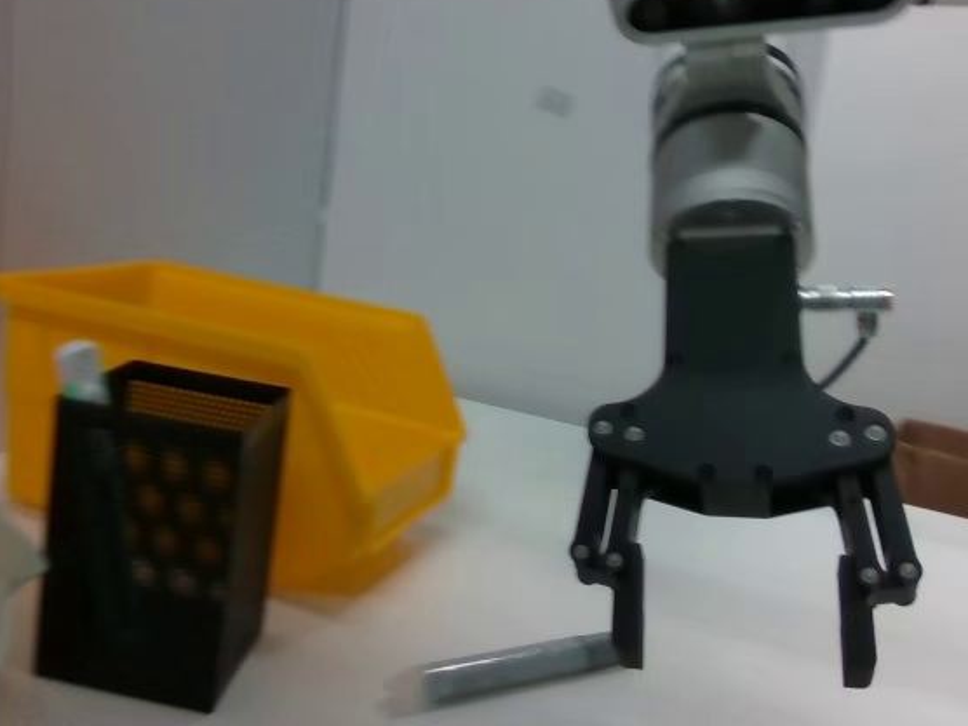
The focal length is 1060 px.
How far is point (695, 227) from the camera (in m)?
0.388
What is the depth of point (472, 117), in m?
0.940
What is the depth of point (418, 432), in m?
0.597
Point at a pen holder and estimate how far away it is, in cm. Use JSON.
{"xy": [164, 474], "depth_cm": 38.4}
